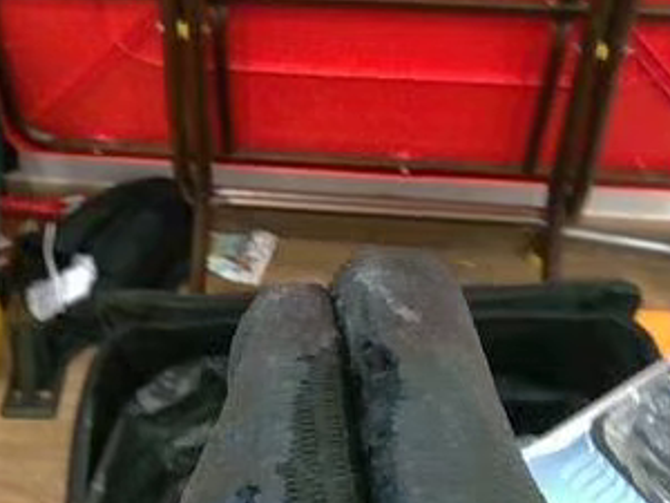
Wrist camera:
* **the point at (36,354) depth value:** 1079 mm.
* **the point at (12,488) depth from viewpoint:** 1014 mm.
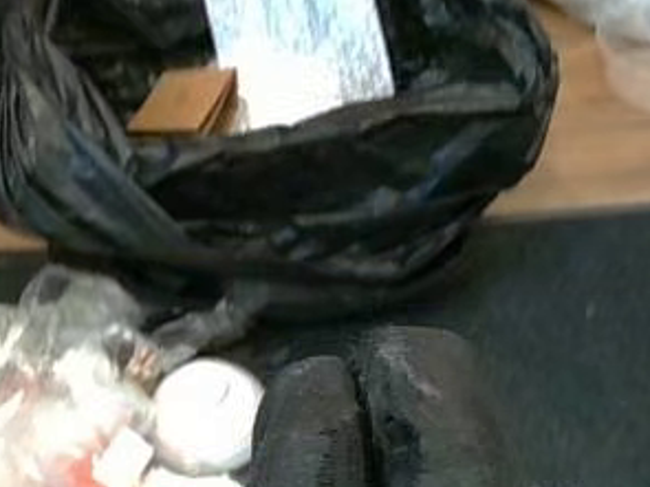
* **the point at (113,67) depth value:** 903 mm.
* **the point at (124,258) depth from viewpoint:** 760 mm.
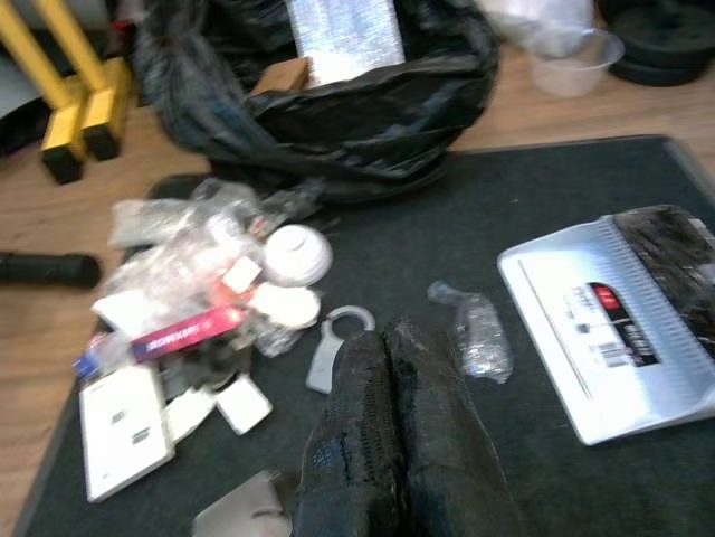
* **the point at (660,265) depth value:** 540 mm.
* **the point at (644,414) depth from viewpoint:** 509 mm.
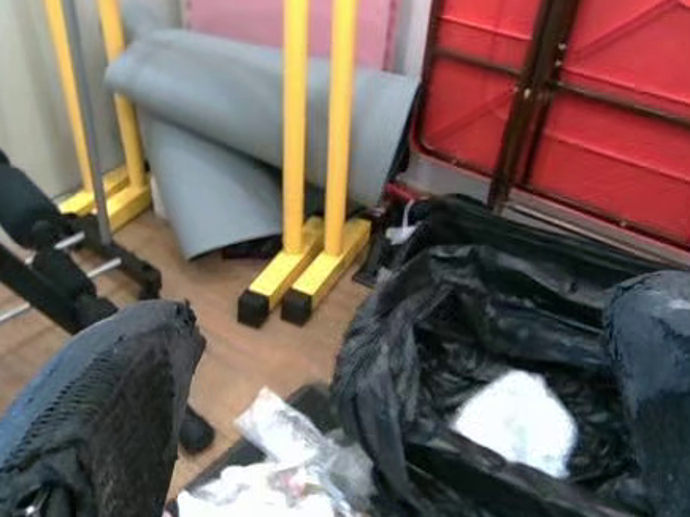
* **the point at (403,363) depth value:** 876 mm.
* **the point at (154,295) depth from viewpoint:** 1267 mm.
